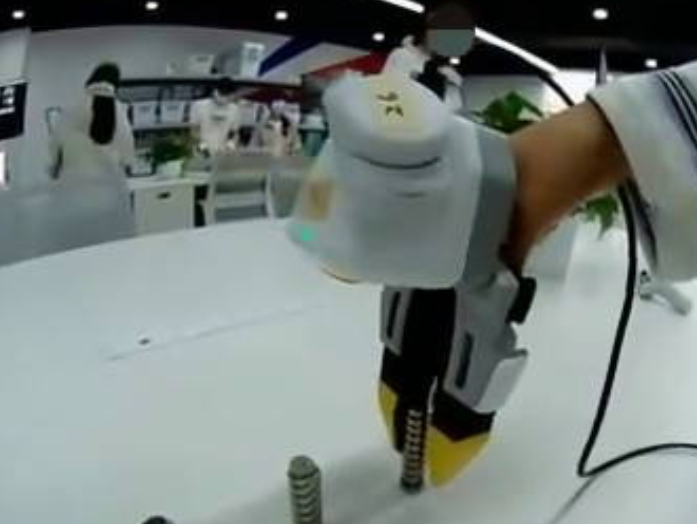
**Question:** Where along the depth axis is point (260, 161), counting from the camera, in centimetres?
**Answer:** Close to 300.1 centimetres.

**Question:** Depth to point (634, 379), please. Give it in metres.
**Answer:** Around 0.377 metres.

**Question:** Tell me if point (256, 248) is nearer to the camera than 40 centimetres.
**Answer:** no

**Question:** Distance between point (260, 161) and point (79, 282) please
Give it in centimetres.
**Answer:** Somewhere around 246.1 centimetres.

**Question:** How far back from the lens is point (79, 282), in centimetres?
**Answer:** The camera is 64.8 centimetres from point (79, 282).

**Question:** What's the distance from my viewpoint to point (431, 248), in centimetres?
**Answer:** Its depth is about 15.6 centimetres.

